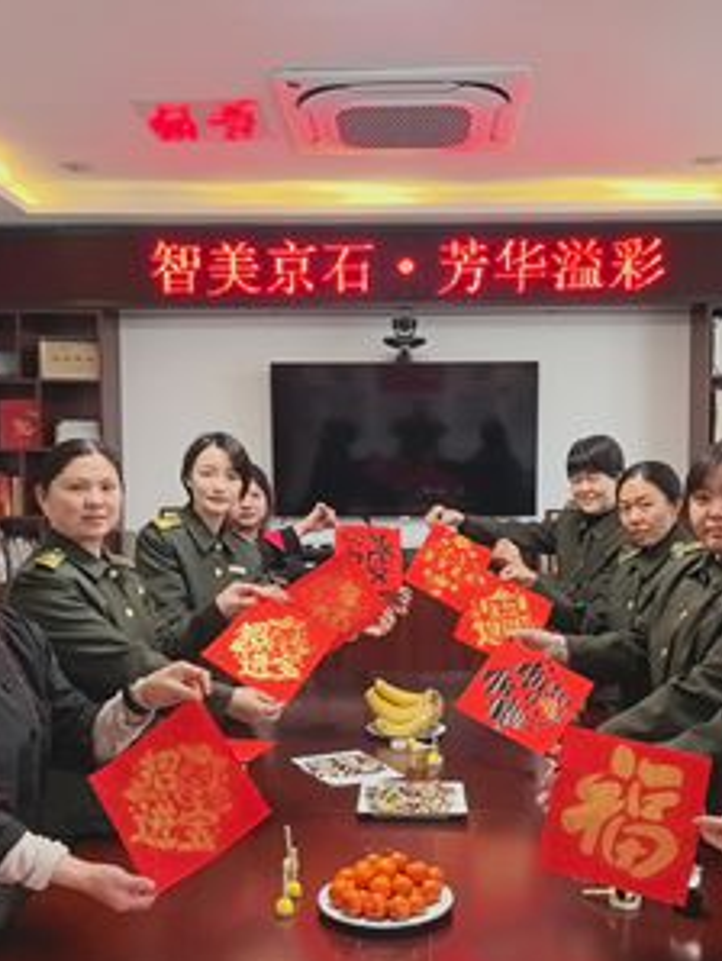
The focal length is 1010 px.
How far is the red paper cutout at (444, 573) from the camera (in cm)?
330.0
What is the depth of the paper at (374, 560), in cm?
340.0
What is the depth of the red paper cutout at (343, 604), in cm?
280.0
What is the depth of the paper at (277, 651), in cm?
223.0
